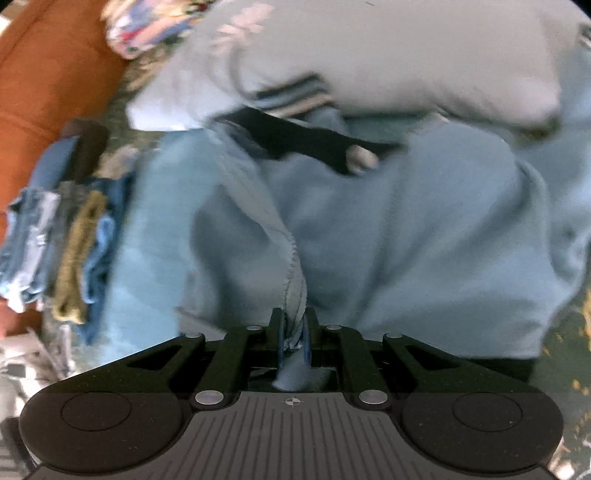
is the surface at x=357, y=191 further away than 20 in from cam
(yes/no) no
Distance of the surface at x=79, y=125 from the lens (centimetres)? 53.4 cm
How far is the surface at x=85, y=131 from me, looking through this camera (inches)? 21.1 in
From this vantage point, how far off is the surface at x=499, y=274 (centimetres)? 15.1 cm
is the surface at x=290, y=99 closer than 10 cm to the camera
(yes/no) no
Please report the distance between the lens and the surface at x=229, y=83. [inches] 12.2 in
